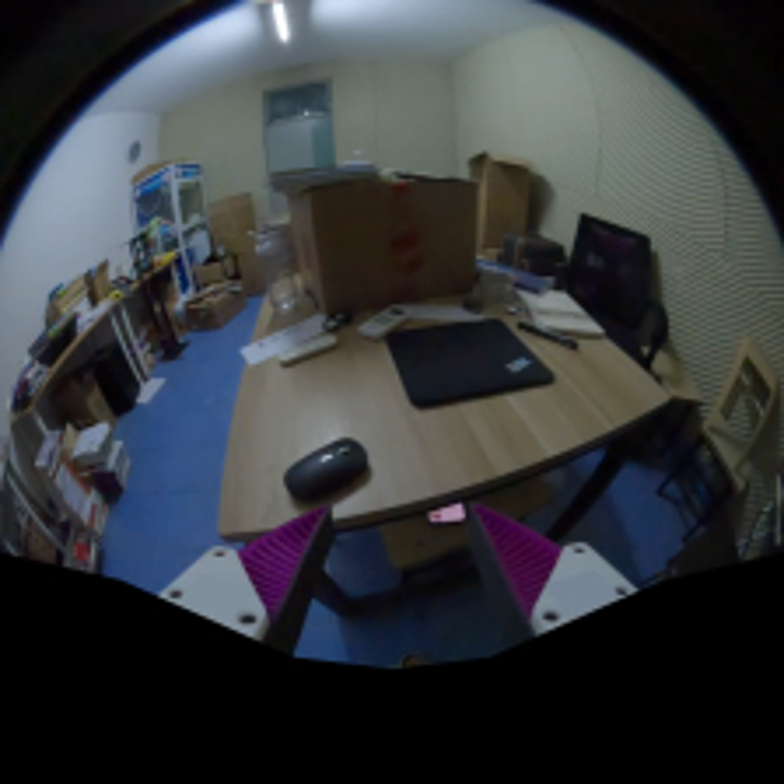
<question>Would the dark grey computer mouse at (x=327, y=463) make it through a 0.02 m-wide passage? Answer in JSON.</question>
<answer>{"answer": false}</answer>
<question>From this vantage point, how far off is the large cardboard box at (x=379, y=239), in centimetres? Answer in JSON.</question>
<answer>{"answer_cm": 61.1}</answer>
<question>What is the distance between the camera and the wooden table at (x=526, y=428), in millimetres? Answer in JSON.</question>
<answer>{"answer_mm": 392}</answer>
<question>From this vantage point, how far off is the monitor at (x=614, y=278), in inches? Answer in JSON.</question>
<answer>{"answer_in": 47.0}</answer>
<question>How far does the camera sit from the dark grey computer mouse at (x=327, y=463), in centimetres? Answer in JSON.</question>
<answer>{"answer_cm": 32.7}</answer>
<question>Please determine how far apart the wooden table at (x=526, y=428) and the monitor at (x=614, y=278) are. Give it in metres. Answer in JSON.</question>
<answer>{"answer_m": 1.410}</answer>
